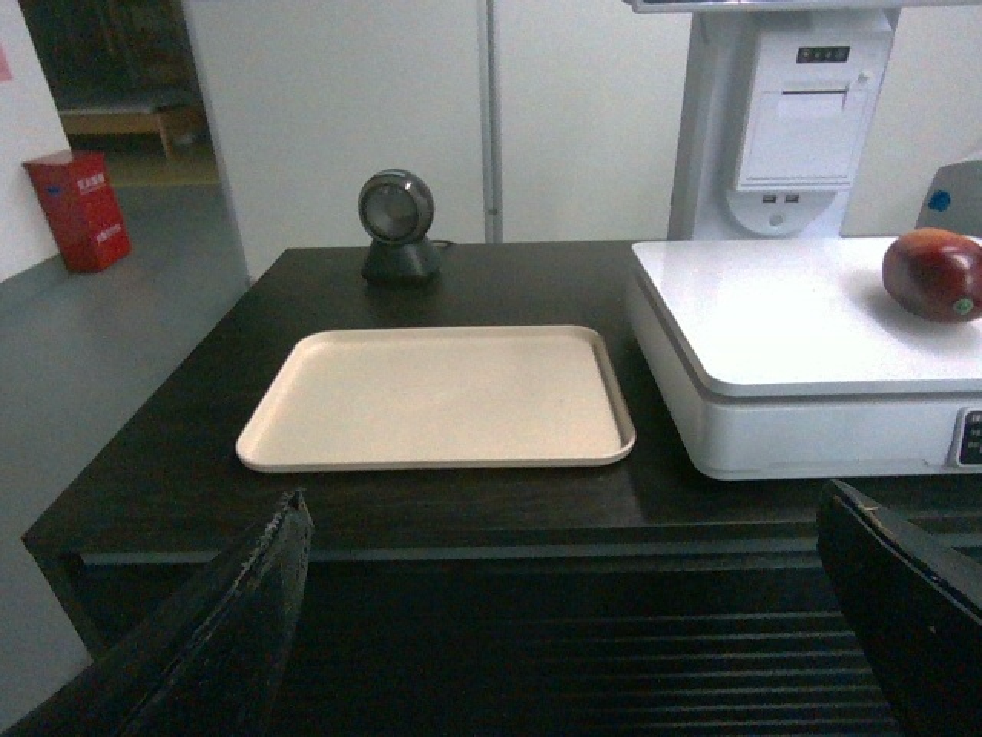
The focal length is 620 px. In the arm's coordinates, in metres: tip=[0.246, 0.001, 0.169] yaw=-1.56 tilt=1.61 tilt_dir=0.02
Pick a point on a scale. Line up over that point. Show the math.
Scale: at (772, 410)
Where the gripper would land: below the picture
Offset right in the picture ≈ 0.153 m
Offset up in the picture ≈ 0.248 m
Picture right, in the arm's axes = (cos(yaw), sin(yaw)) = (cos(-1.56), sin(-1.56)) = (0.011, -1.000)
Picture up, in the arm's axes = (-sin(yaw), cos(yaw)) = (1.000, 0.011)
Move = offset right · picture right + offset up · picture up = 0.153 · (0.011, -1.000) + 0.248 · (1.000, 0.011) = (0.250, -0.150) m
Goal = tip + move = (0.246, 0.001) + (0.250, -0.150) = (0.496, -0.149) m
Distance to move = √(0.250² + (-0.150)²) = 0.292 m
Lined up to begin with (within 0.02 m)? 0.292 ≥ 0.02, so no
